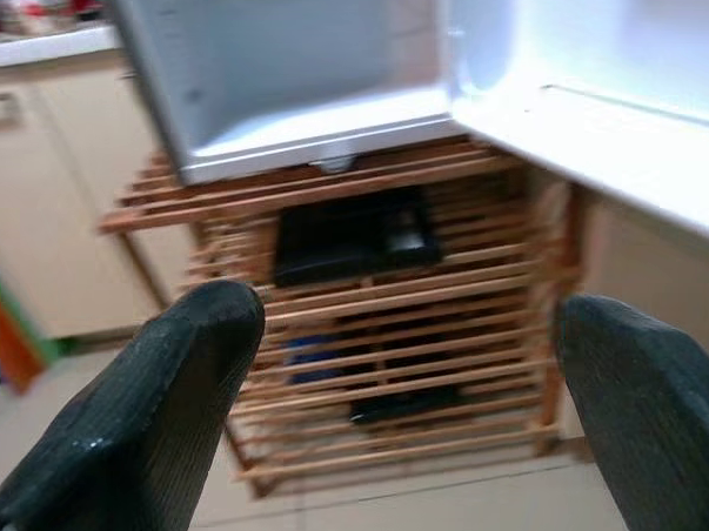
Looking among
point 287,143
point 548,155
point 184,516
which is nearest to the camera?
point 184,516

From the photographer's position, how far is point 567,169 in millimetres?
339

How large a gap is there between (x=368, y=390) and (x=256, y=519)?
353 mm

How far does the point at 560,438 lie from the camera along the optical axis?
923mm

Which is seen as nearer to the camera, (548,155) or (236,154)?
(548,155)

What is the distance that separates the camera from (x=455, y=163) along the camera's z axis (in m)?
0.552

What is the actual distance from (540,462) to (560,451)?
46 mm

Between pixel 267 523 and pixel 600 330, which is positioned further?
pixel 267 523

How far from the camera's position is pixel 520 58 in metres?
0.425

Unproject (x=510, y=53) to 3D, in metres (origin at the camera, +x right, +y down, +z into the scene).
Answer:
(0.140, -0.190, 0.425)

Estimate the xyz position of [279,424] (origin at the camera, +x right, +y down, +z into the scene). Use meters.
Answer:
(-0.157, 0.331, 1.007)

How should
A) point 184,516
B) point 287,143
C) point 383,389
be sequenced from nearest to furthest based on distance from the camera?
point 184,516
point 287,143
point 383,389

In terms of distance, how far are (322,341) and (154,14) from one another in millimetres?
567

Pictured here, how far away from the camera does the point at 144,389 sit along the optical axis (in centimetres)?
6.3

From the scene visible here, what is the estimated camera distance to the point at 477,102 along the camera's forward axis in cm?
42.2

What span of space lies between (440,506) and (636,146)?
764mm

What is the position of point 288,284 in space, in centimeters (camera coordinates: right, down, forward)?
(-9.6, 2.7, 70.1)

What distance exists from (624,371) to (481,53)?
1.334 ft

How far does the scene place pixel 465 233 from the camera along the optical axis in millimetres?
793

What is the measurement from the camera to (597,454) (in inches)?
3.38

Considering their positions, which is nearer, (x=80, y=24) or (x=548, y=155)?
(x=548, y=155)

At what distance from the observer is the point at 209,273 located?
0.812 meters

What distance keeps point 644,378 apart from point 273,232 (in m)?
0.805
